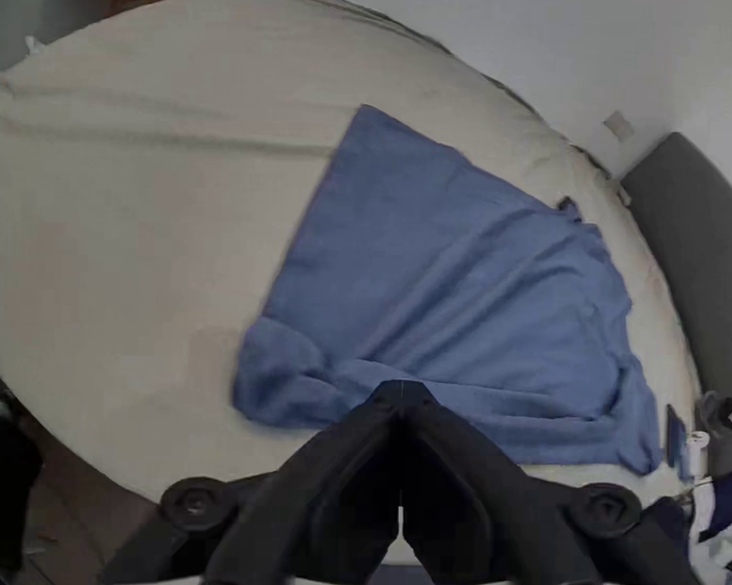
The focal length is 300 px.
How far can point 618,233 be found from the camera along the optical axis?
71.8 cm

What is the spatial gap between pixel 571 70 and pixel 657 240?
0.855 m

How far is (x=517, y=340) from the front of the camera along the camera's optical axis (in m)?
0.312

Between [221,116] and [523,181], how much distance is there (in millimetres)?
572

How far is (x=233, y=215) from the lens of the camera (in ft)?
0.821

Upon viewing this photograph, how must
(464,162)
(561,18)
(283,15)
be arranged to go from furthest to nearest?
1. (561,18)
2. (283,15)
3. (464,162)

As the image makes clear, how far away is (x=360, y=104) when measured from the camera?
0.423 meters

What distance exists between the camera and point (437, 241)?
13.10 inches

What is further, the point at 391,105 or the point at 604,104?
the point at 604,104

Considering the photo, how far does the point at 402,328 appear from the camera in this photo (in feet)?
0.870

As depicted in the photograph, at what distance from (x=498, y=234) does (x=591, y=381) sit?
25.9 centimetres

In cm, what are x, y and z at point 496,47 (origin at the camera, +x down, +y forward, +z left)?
(-102.2, 86.7, -51.9)

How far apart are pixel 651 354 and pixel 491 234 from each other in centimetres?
54.0

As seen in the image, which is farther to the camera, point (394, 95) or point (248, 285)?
point (394, 95)

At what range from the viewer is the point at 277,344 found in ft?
0.675

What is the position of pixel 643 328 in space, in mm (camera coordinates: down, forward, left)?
(111, 497, -653)

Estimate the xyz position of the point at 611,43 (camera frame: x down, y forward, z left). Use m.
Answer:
(-1.034, 0.627, -1.011)

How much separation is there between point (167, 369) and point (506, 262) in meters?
0.392

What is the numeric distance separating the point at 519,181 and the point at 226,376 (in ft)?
1.990

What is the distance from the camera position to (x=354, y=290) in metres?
0.263

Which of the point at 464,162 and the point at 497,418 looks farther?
the point at 464,162

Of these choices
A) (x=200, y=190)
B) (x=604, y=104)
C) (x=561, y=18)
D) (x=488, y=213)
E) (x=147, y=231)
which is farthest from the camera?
(x=604, y=104)

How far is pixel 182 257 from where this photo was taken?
0.215m
